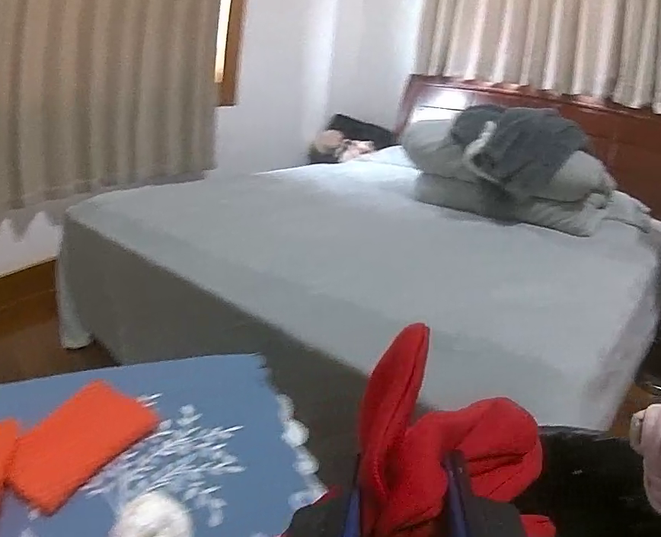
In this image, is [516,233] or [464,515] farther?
[516,233]

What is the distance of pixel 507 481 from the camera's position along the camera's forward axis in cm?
11.5

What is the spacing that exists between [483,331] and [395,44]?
8.895 feet

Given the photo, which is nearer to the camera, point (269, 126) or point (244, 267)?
point (244, 267)

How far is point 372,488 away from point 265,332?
693mm

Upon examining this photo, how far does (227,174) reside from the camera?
2.63 m

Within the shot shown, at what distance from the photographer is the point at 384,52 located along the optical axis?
2921 millimetres

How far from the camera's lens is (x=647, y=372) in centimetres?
138.2

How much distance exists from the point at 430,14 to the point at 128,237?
2.28 m

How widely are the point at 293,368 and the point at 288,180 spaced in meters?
1.29

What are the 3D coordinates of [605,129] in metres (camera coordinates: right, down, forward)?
(1.344, -0.762, 2.001)

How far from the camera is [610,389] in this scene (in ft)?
2.63

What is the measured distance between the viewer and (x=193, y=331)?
3.147ft

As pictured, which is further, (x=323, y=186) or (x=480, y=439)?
(x=323, y=186)

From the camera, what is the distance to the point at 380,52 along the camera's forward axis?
2949 millimetres

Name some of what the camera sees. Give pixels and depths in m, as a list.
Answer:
- white ball (153, 532): 0.249 m
- crumpled red cloth (434, 457): 0.101 m
- black trash bag (602, 513): 0.341 m
- bed (404, 254): 1.058 m

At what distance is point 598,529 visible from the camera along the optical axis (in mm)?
341

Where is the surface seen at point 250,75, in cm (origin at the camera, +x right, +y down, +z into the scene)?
(-49.4, -113.1, 254.8)
